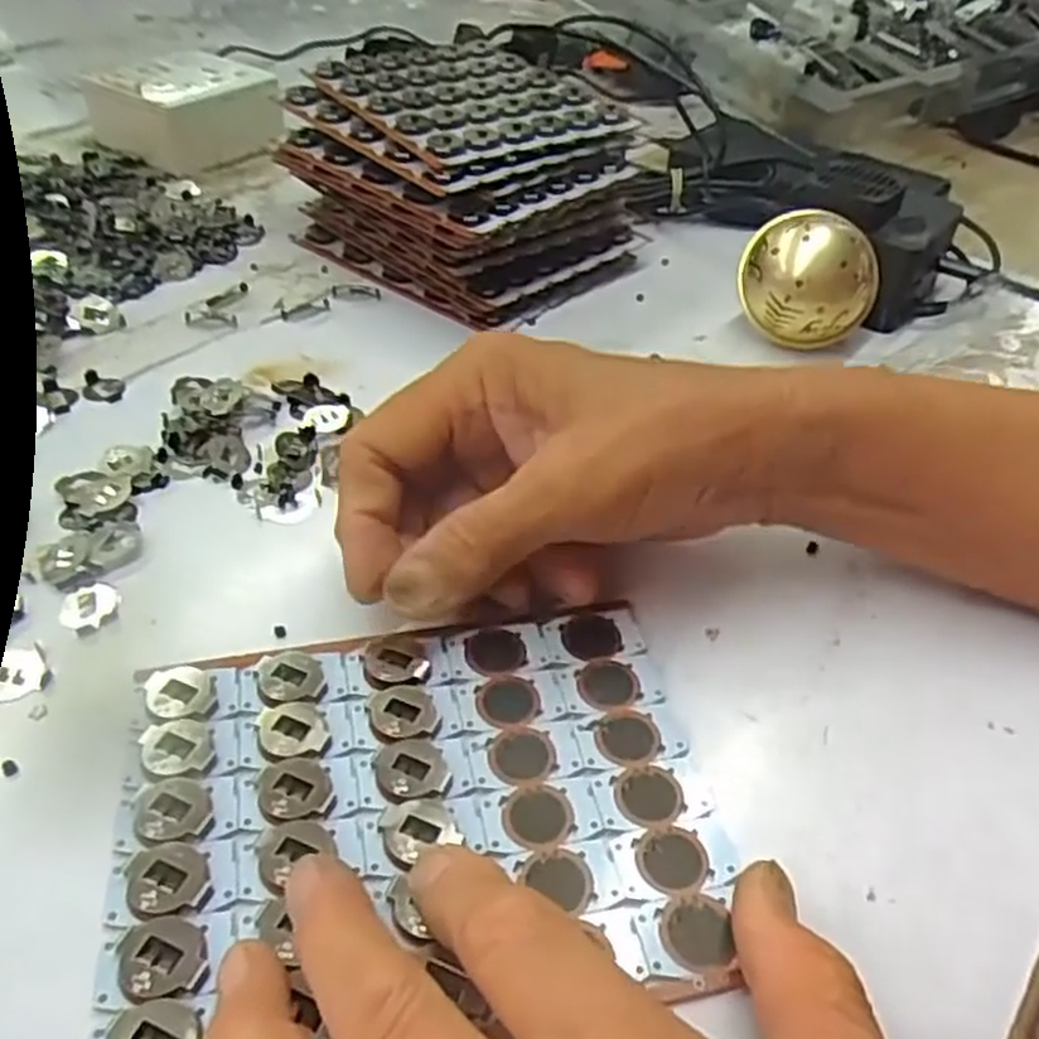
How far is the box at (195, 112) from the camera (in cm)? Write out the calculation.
Edge pixels: (92, 130), (278, 86)
Physical span ~ 11.9 cm
Span in pixels = sqrt((278 - 92)**2 + (130 - 86)**2) = 191 px
Focal length ~ 880 px
Distance = focal length * physical span / span in pixels = 880 * 11.9 / 191 = 54.8 cm
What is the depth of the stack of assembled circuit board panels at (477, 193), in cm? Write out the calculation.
Edge pixels: (286, 169), (635, 169)
Physical span ~ 18.0 cm
Span in pixels = 635 - 286 = 349 px
Distance = focal length * physical span / span in pixels = 880 * 18.0 / 349 = 45.4 cm
